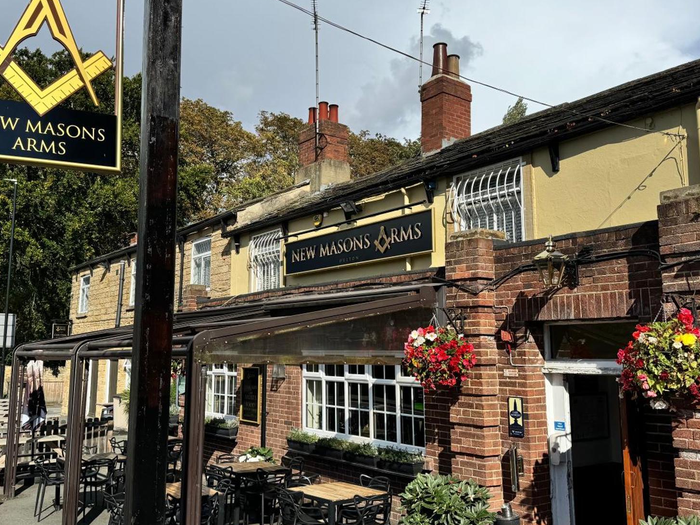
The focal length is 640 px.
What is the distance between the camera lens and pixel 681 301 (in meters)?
5.77

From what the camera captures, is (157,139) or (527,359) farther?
(527,359)

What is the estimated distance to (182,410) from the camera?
17238 millimetres

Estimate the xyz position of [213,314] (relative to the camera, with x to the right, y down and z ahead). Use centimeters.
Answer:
(-208, 79, 958)

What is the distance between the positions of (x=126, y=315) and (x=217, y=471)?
475 inches

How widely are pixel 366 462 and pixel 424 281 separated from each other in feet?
9.60

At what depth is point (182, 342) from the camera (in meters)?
6.35

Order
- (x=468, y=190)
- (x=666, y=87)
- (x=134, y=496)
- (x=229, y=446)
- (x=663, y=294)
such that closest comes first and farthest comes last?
(x=134, y=496), (x=663, y=294), (x=666, y=87), (x=468, y=190), (x=229, y=446)

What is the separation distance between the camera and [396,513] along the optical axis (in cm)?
882

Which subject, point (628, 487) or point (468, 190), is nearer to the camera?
point (628, 487)

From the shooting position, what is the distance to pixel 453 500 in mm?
7046

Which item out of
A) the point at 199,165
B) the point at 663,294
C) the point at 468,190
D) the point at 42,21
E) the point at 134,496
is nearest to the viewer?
the point at 134,496

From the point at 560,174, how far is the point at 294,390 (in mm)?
6038

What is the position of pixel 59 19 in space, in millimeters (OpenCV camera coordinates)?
(-2047, -1710, 4360)

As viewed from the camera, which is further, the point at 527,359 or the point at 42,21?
the point at 527,359

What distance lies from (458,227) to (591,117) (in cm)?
236

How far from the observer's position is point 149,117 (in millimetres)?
3764

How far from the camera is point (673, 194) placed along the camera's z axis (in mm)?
5905

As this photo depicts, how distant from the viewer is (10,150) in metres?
4.02

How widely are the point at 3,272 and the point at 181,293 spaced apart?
16.8 metres

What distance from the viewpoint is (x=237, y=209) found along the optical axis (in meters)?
14.7

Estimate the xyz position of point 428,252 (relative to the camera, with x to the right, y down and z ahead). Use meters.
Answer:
(1.11, -0.14, 9.17)

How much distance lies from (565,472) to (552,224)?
287 centimetres
